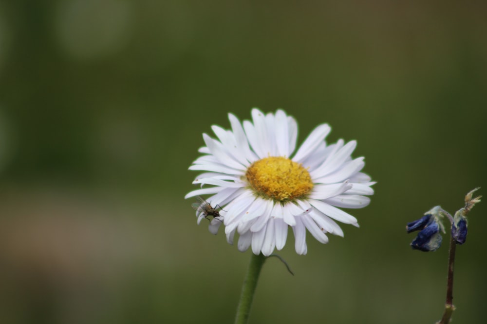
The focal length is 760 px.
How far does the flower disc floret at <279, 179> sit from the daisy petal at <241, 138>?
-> 1.4 cm
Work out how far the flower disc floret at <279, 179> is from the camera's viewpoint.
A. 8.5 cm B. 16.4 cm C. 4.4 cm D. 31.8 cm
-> B
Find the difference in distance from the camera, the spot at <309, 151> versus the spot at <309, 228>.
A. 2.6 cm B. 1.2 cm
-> A
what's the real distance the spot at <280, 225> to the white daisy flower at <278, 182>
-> 1.3 cm
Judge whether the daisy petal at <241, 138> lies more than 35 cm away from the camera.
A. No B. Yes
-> A
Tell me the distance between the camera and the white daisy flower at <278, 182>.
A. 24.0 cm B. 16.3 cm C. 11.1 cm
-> B
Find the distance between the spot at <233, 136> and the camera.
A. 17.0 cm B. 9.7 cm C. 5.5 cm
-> A
